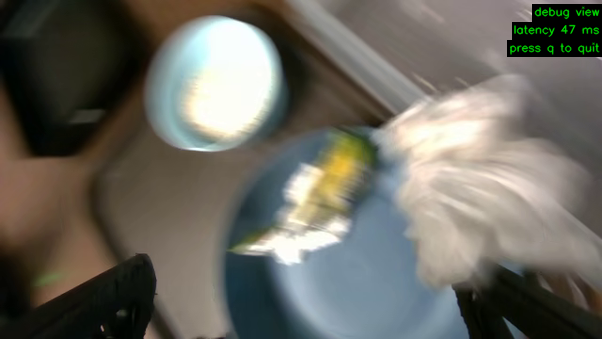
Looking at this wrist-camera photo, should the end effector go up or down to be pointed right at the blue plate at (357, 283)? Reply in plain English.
For the fingers to point right at the blue plate at (357, 283), the wrist-cam view says move down.

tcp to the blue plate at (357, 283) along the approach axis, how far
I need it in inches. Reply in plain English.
Moving straight along its axis, the tool tip reaches the level of the blue plate at (357, 283) after 4.5 inches.

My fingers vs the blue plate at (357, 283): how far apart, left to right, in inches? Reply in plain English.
The horizontal offset in the image from the tool tip to the blue plate at (357, 283) is 1.9 inches to the right.

